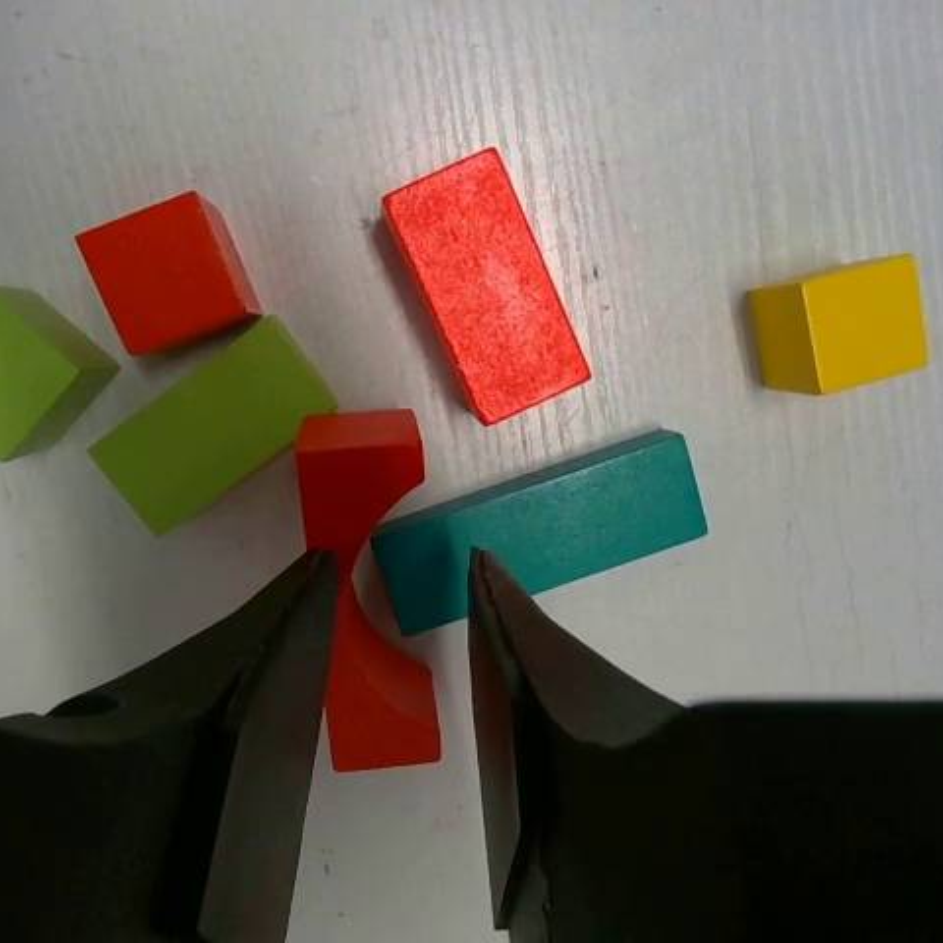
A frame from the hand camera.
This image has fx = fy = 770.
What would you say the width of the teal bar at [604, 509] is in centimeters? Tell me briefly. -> 2.6 cm wide.
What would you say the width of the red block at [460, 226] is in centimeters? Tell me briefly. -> 2.4 cm wide.
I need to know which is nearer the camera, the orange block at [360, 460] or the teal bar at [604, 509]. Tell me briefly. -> The orange block is nearer.
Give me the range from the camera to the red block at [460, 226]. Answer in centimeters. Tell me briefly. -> Around 15.0 cm.
